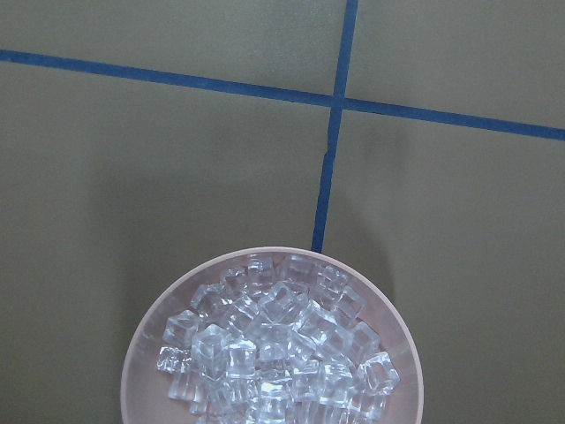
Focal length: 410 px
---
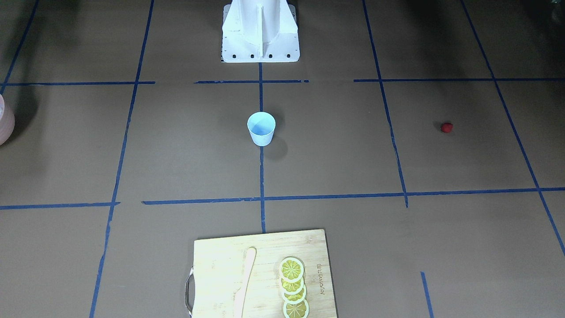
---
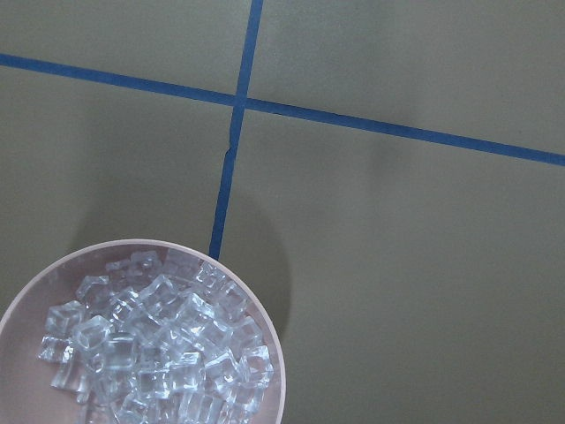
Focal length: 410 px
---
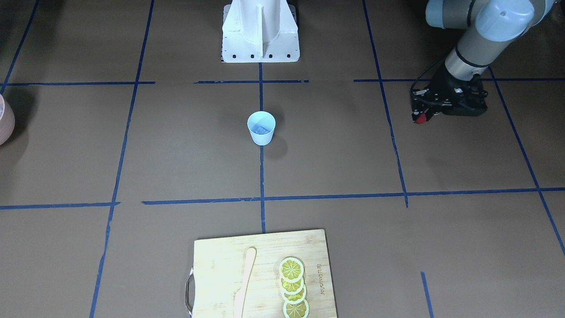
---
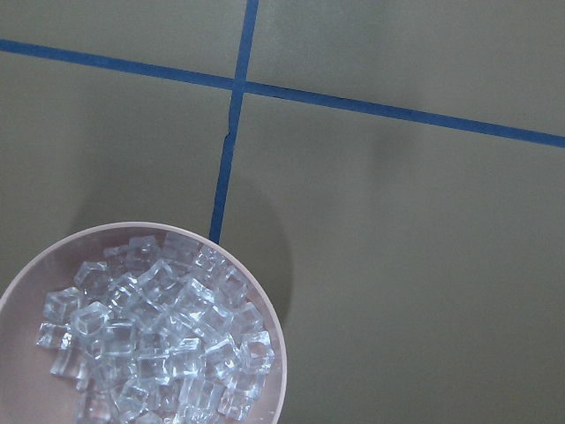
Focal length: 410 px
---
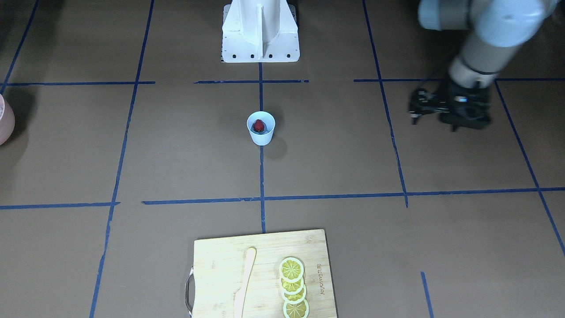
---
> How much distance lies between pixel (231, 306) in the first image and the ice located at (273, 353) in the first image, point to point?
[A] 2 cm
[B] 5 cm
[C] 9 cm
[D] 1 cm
[B] 5 cm
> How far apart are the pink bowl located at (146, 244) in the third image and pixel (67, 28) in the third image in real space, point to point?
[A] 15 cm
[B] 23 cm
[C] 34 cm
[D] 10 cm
[B] 23 cm
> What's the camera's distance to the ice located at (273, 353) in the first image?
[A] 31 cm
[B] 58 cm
[A] 31 cm
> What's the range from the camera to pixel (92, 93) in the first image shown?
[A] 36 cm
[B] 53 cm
[A] 36 cm
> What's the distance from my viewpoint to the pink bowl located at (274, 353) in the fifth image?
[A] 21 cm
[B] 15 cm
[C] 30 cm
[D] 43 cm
[C] 30 cm
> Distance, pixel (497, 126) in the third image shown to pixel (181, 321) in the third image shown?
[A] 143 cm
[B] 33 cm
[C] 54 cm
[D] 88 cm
[B] 33 cm
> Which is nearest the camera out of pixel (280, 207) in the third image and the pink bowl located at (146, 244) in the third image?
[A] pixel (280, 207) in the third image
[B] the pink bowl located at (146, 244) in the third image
[B] the pink bowl located at (146, 244) in the third image
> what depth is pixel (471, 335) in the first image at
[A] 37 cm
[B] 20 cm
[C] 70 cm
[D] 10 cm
[A] 37 cm
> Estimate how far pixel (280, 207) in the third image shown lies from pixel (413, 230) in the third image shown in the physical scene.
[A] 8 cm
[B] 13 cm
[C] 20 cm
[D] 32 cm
[B] 13 cm
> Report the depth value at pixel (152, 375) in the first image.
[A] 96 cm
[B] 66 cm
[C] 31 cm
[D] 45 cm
[C] 31 cm
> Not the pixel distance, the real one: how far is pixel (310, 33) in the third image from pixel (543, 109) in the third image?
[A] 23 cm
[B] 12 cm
[A] 23 cm
